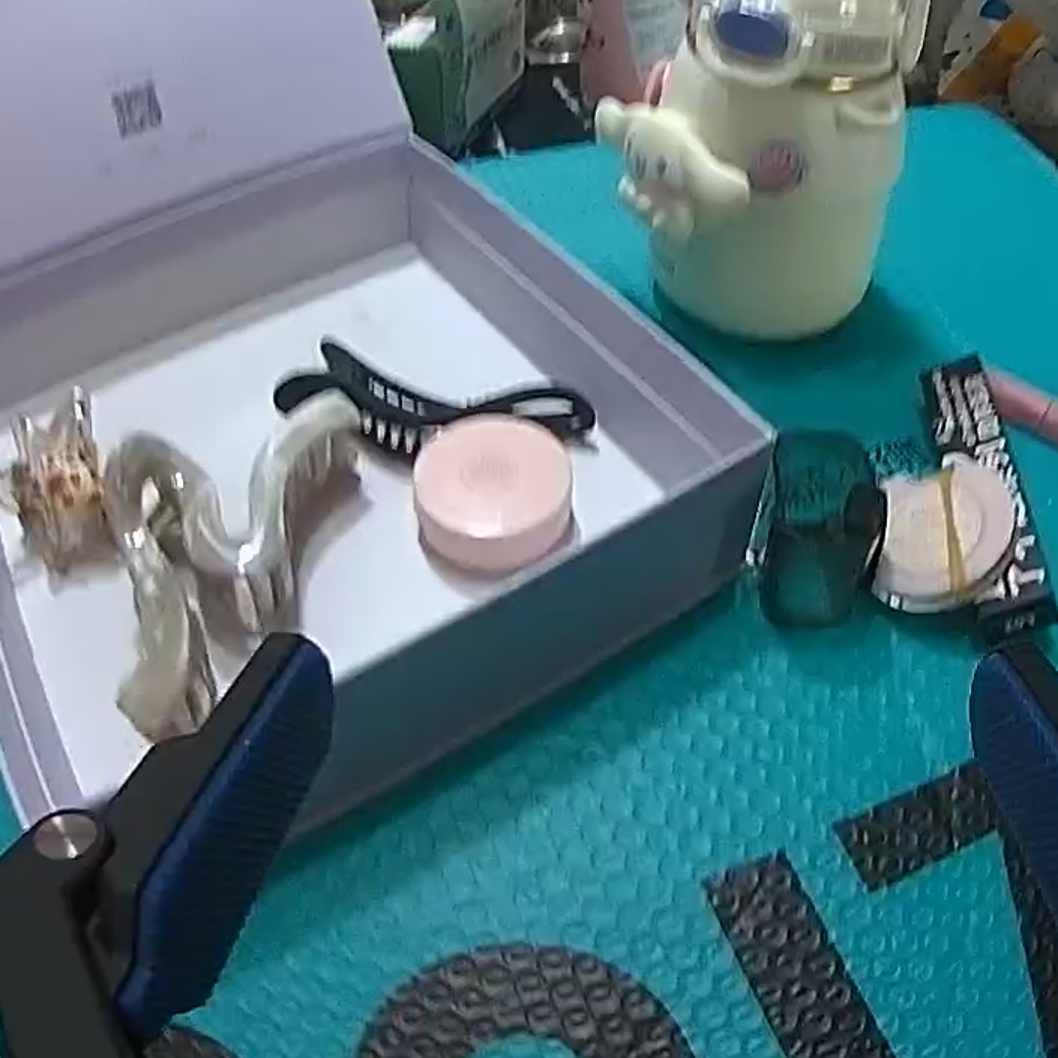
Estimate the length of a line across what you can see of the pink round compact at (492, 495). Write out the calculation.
Physical span ≈ 4.9 cm
Edge pixels: (411, 495), (574, 495)
Span in the image = 574 − 411 = 163 px
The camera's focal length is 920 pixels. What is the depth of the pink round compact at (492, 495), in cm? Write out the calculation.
Distance from the camera = focal length × physical span ÷ span in the image = 920 × 4.9 ÷ 163 = 27.7 cm
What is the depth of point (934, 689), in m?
0.26
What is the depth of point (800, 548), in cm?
25.6
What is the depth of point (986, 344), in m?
0.39
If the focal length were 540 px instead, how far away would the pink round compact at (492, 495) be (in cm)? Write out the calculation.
Distance from the camera = focal length × physical span ÷ span in the image = 540 × 4.9 ÷ 163 = 16.2 cm
